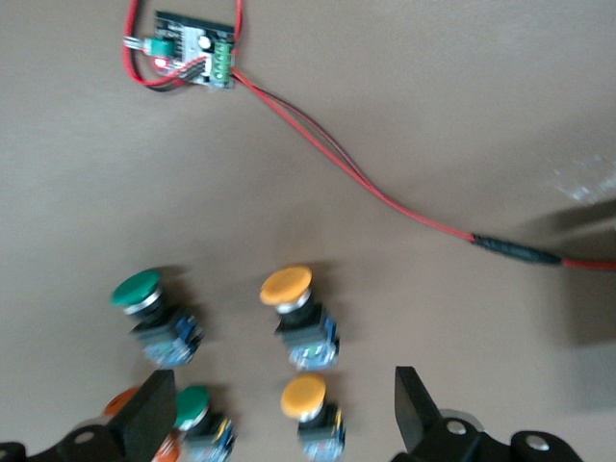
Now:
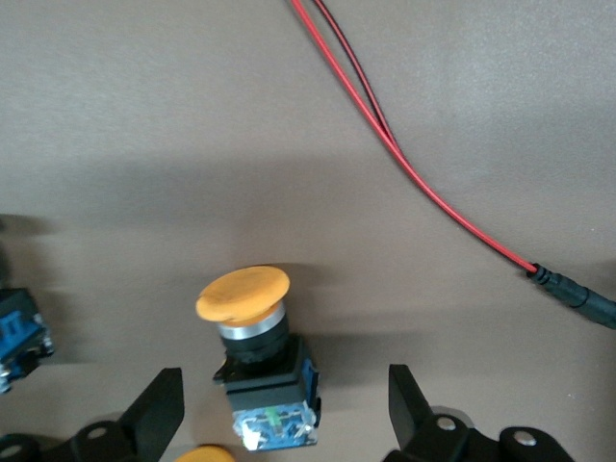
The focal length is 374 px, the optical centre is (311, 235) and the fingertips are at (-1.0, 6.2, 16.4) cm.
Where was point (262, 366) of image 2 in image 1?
[300, 324]
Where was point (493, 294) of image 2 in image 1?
[453, 256]
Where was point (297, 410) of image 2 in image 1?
[324, 347]
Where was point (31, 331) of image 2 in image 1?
[189, 328]
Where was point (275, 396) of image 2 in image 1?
[310, 340]
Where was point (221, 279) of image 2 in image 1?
[271, 278]
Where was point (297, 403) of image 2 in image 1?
[323, 343]
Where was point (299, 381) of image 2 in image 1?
[323, 331]
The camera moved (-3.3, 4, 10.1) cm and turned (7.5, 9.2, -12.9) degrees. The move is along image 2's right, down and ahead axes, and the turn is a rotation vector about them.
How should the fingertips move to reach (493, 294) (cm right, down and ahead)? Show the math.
In image 1: (453, 256)
Lens distortion: small
Without the rotation = (453, 256) rotated by (-7.5, -9.2, 12.9) degrees = (377, 327)
Disparity in x = 377 - 493 = -116 px
Pixels from centre = 377 - 311 = 66 px
Depth = (focal length · move right - pixels from centre · move ahead) / disparity = (374 · (-3.3) - 66 · 10.1) / (-116) = (-1234.2 - 666.6) / (-116) = -1900.8 / (-116) = 16.4 cm
Right of the camera = (x - centre x) · depth / focal length = (493 - 311) · 16.4 / 374 = 8.0 cm
Down from the camera = (y - centre y) · depth / focal length = (294 - 235) · 16.4 / 374 = 2.6 cm
Offset = (right, down, depth) - fingertips = (8.0, 2.6, 16.4) - (-1.0, 6.2, 16.4) = (9.0, -3.6, 0.0) cm
Would the fingertips close on that exact spot? no
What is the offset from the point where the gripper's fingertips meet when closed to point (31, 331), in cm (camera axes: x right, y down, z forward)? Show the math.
In image 1: (189, 328)
Lens distortion: small
Without the rotation = (189, 328) rotated by (-7.5, -9.2, 12.9) degrees = (86, 350)
Disparity in x = 86 - 31 = 55 px
Pixels from centre = 86 - 311 = -225 px
Depth = (focal length · move right - pixels from centre · move ahead) / disparity = (374 · (-3.3) - (-225) · 10.1) / 55 = (-1234.2 - (-2272.5)) / 55 = 1038.3 / 55 = 18.9 cm
Right of the camera ≈ -14.3 cm
Down from the camera ≈ 4.9 cm
Offset = (right, down, depth) - fingertips = (-14.3, 4.9, 18.9) - (-1.0, 6.2, 16.4) = (-13.3, -1.3, 2.5) cm
Would the fingertips close on that exact spot? no
